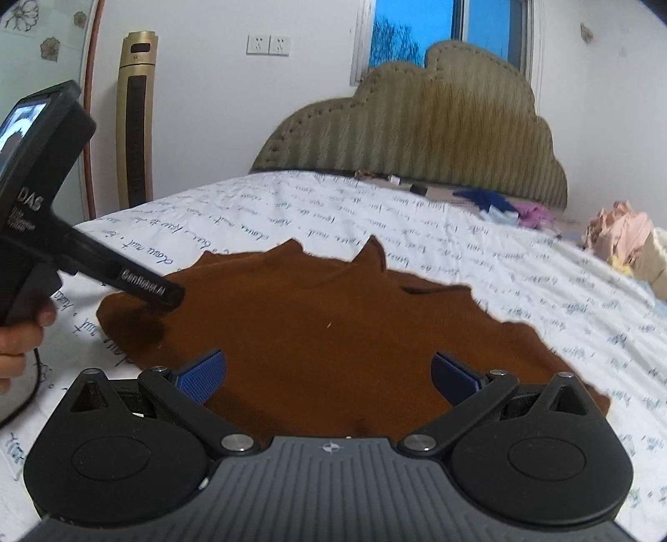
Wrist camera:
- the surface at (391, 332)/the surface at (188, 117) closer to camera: surface at (391, 332)
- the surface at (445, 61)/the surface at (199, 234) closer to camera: surface at (199, 234)
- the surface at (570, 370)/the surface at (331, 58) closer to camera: surface at (570, 370)
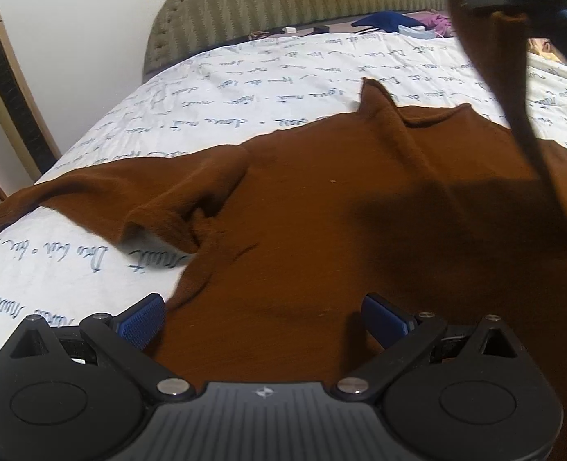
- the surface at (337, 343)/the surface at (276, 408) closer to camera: surface at (276, 408)
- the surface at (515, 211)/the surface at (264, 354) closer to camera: surface at (264, 354)
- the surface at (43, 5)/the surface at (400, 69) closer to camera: surface at (400, 69)
